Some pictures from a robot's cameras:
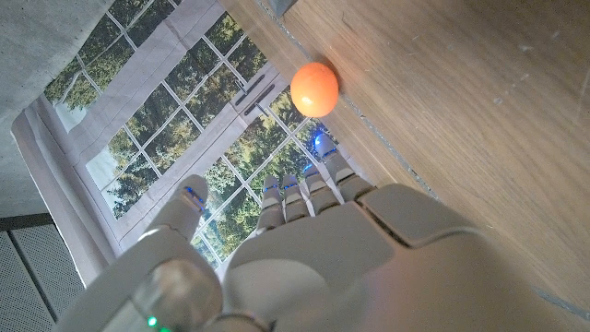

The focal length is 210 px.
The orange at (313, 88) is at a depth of 297 millimeters.
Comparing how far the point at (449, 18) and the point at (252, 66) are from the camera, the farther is the point at (252, 66).
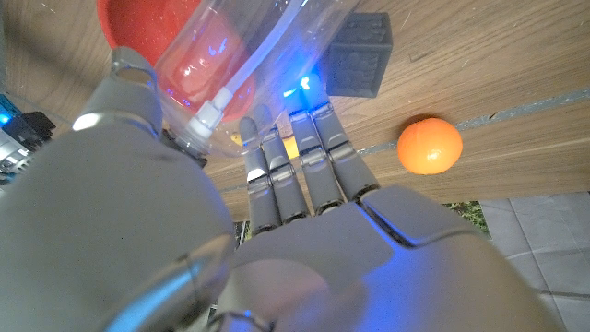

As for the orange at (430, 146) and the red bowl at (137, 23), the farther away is the orange.
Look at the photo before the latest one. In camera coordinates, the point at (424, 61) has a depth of 165 millimeters.
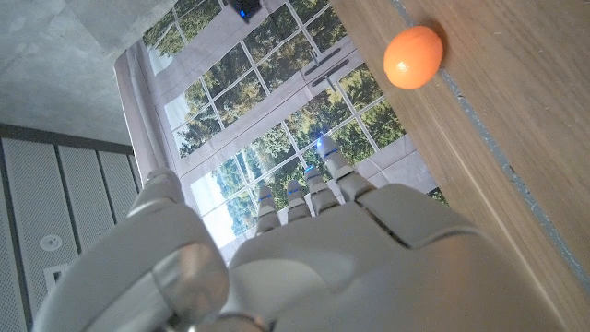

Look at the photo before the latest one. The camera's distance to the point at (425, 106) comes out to 286 millimeters.
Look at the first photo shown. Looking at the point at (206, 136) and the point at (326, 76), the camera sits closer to the point at (326, 76).
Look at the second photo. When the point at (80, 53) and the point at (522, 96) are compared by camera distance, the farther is the point at (80, 53).
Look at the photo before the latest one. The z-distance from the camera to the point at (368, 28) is 198 millimeters.
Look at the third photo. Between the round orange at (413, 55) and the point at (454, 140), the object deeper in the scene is the point at (454, 140).
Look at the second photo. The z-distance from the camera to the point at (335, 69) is 208 millimeters.
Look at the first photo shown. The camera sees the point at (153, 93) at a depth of 702 millimeters.
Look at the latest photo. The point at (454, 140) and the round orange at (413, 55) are 178 millimeters apart.
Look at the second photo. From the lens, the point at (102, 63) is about 322 millimeters away.
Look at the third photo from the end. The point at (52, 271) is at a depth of 1115 millimeters.
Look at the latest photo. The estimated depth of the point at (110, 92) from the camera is 1128 millimeters.
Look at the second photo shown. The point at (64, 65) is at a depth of 341 millimeters.
